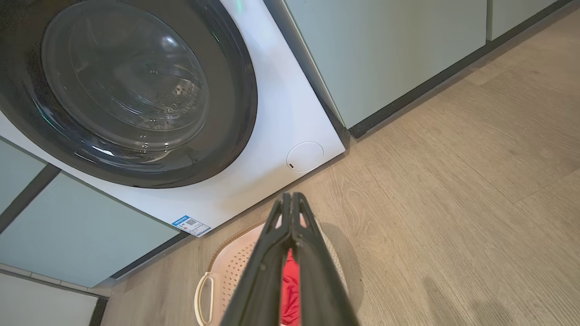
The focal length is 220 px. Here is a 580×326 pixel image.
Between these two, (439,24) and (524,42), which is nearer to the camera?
(439,24)

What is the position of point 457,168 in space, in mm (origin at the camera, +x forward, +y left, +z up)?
(502, -390, -15)

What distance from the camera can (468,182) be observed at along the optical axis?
18.60 inches

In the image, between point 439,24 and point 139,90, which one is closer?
point 139,90

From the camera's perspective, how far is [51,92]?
412 mm

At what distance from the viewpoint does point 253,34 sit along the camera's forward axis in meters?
0.428

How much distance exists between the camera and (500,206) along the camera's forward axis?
0.415 metres

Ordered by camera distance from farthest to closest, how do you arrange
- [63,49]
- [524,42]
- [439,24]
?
[524,42] → [439,24] → [63,49]

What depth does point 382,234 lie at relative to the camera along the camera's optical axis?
20.03 inches

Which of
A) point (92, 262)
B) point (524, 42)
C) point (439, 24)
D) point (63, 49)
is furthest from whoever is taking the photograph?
point (92, 262)

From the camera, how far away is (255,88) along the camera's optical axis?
45.6cm

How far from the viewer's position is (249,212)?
2.547ft

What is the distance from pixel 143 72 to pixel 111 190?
0.348 m

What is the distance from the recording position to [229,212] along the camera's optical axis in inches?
29.60

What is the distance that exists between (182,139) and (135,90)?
0.141 m

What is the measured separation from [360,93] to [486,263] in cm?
44.2

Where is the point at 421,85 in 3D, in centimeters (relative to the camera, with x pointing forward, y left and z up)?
(61.1, -37.1, 21.2)

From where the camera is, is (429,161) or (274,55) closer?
(274,55)

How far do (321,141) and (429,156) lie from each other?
0.278 metres

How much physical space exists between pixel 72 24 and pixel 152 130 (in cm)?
23.8

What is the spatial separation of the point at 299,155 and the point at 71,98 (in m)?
0.532

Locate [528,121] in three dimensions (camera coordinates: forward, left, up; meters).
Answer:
(0.477, -0.544, 0.092)

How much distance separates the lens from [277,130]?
57.8cm
